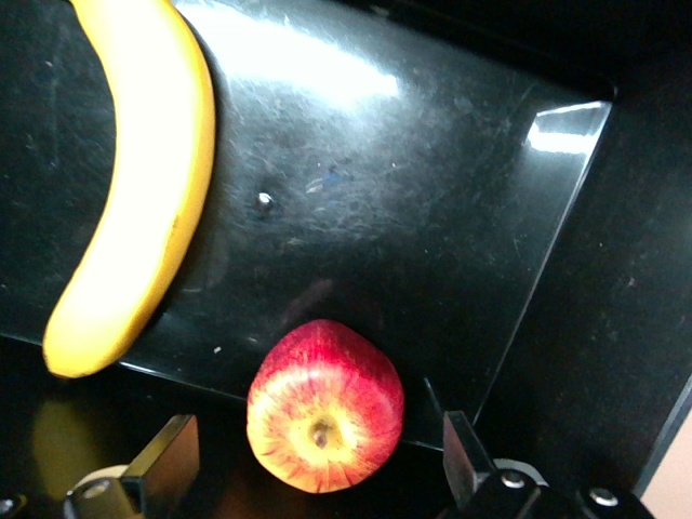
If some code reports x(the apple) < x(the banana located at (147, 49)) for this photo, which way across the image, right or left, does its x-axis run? Left
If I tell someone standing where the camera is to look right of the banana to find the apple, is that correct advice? Yes
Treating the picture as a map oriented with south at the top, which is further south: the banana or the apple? The banana
